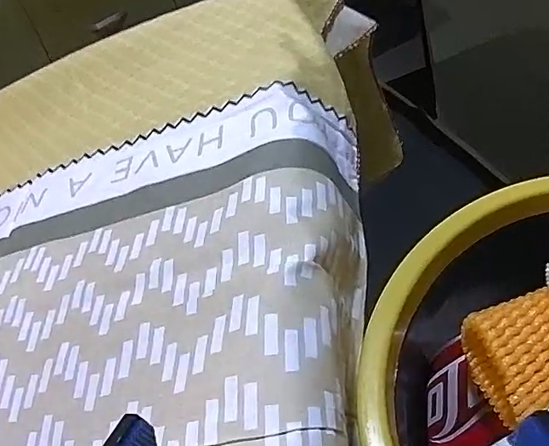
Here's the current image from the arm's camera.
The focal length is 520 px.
The surface at (512, 201) and the surface at (283, 439): which of them is farther from the lens? the surface at (512, 201)
what is distance between the surface at (263, 73) and the surface at (512, 201) roughly 16.1 centimeters
Camera-to-surface at (392, 320) range? roughly 22.3 centimeters
Can you tell me whether the surface at (506, 116) or the surface at (340, 390) is closer to the camera? the surface at (340, 390)
which one is more distant the surface at (27, 399) or the surface at (263, 73) the surface at (263, 73)
